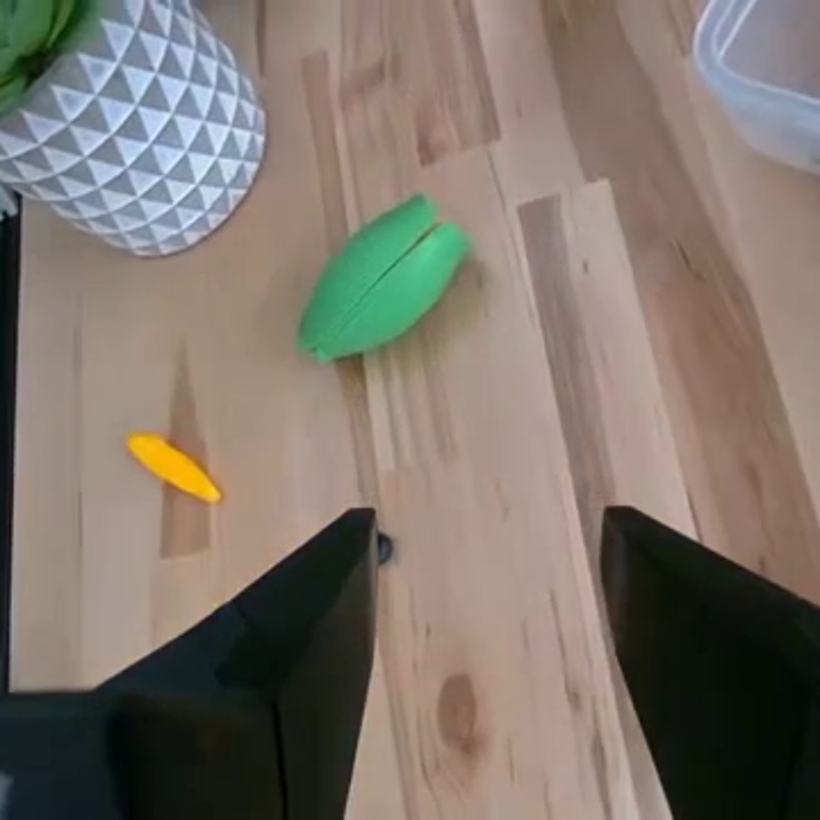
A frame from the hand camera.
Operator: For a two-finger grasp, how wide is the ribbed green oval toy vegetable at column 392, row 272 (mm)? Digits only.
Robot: 44
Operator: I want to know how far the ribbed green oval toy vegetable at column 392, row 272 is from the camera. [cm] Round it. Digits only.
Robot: 32
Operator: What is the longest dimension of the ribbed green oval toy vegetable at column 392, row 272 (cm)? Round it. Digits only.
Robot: 8
